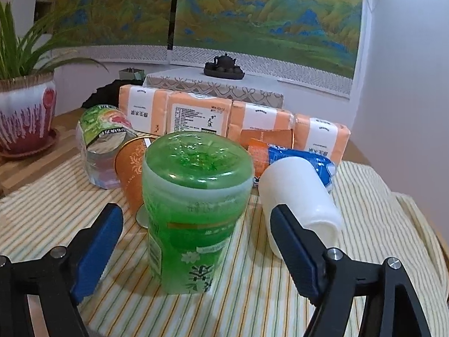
If the translucent green plastic cup near column 195, row 176 and the white plastic cup near column 289, row 181 were packed in a box in reverse order from how the photo shows them, which side would the white plastic cup near column 289, row 181 be on, left or right?
Left.
Nudge the translucent green plastic cup near column 195, row 176 a little leftward in the picture: are the white plastic cup near column 289, row 181 and the translucent green plastic cup near column 195, row 176 then closer together or further apart?
Further apart.
